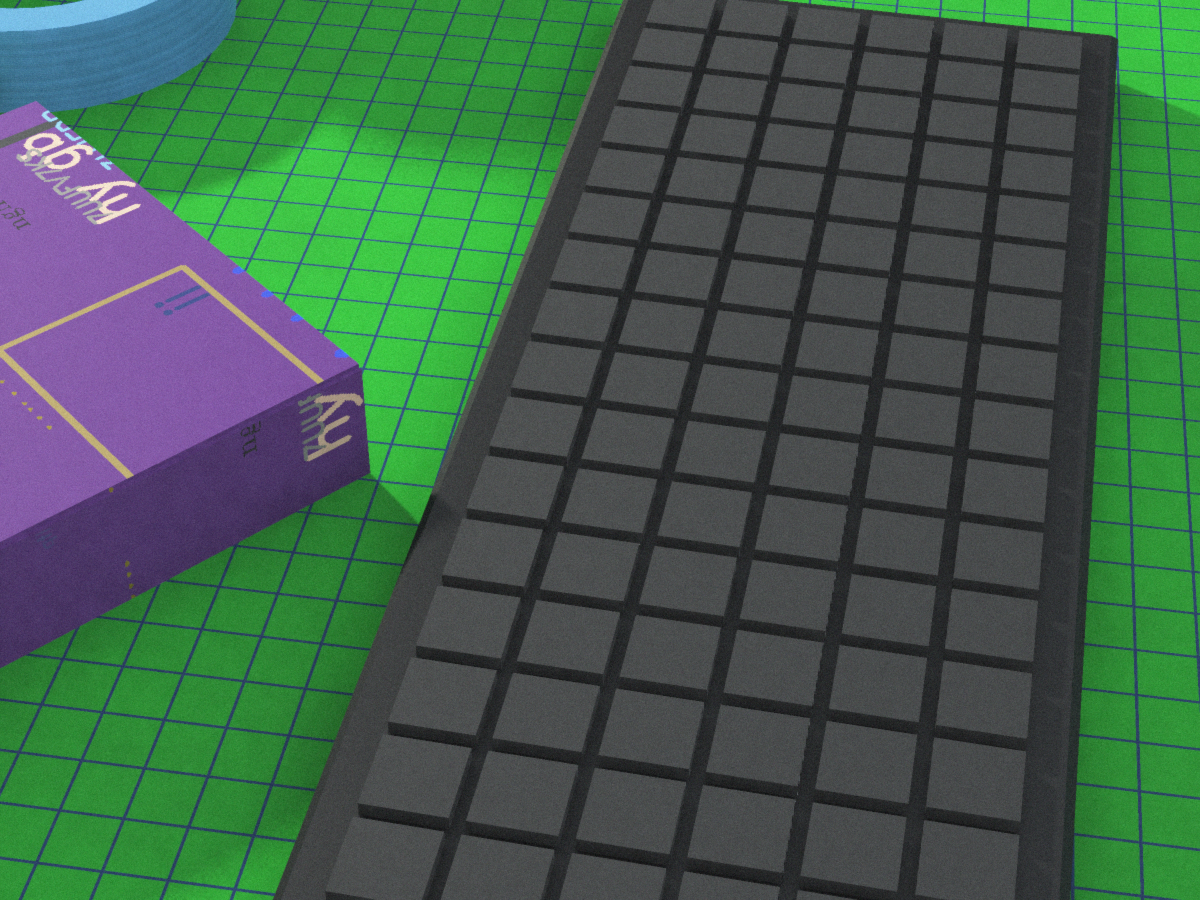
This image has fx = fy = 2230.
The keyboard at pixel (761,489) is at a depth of 446 millimeters.
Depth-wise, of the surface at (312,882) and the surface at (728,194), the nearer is the surface at (312,882).
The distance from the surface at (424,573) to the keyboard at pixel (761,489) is 70 millimeters.
